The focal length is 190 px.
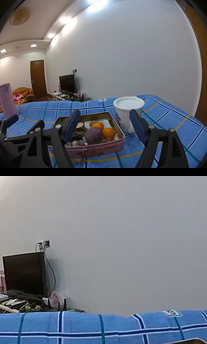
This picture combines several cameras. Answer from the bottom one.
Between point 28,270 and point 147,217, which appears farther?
point 28,270

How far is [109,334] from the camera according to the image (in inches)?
12.40

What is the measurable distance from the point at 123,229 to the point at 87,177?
589mm

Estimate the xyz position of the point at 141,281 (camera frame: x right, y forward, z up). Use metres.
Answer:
(0.272, 1.316, -0.148)

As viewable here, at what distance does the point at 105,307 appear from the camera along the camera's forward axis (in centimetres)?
149.3

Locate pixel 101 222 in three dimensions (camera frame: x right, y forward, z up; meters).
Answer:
(-0.010, 1.488, 0.301)

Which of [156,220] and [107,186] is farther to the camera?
[107,186]

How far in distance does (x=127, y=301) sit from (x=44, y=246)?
101.3cm

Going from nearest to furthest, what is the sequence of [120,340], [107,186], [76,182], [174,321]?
[120,340], [174,321], [107,186], [76,182]

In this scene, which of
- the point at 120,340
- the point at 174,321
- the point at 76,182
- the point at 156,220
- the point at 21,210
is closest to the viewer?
the point at 120,340

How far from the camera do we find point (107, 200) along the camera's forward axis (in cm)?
144.8

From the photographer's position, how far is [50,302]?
1594mm

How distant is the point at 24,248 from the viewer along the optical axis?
2.090 meters

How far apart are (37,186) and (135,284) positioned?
1498 millimetres

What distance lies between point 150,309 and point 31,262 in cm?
121.6

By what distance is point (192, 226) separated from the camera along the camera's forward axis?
1103 mm

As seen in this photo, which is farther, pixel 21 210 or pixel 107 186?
pixel 21 210

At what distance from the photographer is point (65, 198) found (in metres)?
1.688

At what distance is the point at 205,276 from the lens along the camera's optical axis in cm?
106.4

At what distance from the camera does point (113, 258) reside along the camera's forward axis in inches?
56.75

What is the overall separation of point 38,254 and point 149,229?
1.039 metres

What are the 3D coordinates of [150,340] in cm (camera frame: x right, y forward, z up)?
(8.8, 30.7, -13.9)

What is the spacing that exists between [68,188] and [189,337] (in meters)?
1.642
